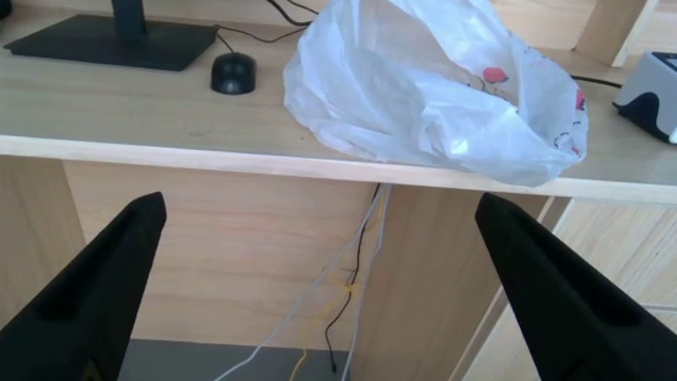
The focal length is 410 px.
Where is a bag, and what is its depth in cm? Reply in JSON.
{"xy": [431, 80], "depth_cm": 26.0}
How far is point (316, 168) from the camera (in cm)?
34.6
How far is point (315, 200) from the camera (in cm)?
93.4
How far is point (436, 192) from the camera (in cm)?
64.2
